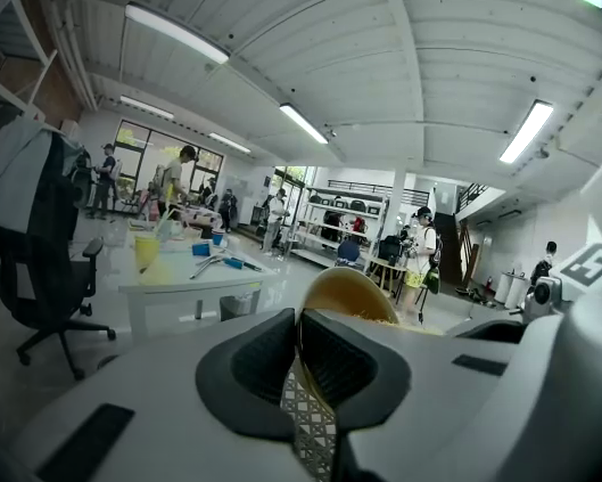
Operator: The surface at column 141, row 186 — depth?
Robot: 3.46 meters
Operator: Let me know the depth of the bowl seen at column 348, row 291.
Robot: 0.15 meters
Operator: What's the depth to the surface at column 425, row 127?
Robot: 1.97 meters
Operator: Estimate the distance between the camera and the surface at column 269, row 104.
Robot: 2.40 meters
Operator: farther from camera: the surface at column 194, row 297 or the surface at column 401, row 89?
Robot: The surface at column 401, row 89
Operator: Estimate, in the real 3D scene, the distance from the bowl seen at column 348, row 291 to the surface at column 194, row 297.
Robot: 0.55 meters
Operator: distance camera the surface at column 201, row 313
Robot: 1.36 meters
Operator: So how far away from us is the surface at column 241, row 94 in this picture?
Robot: 2.17 meters
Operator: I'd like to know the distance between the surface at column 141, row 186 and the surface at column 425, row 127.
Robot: 6.43 meters
